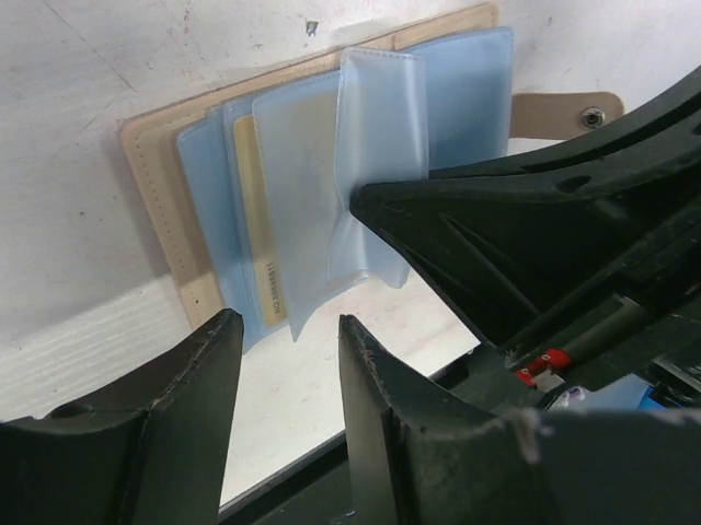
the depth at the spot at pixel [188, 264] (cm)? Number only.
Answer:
16.5
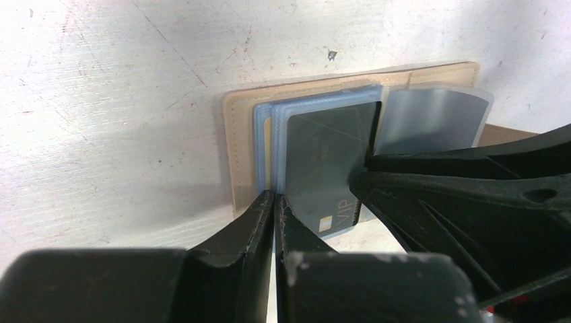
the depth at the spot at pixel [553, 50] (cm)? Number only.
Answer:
20.7
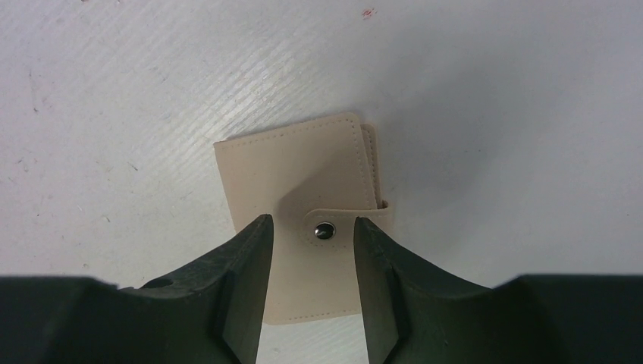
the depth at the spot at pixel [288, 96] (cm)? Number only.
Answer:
16.3
